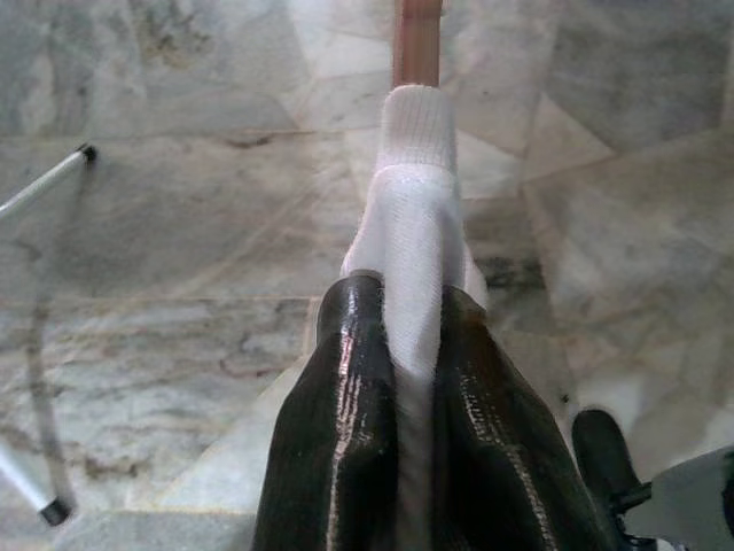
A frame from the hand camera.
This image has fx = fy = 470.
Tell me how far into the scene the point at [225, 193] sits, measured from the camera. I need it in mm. around 800 mm
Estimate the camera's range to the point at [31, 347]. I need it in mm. around 722 mm
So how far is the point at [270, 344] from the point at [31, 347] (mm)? around 380 mm
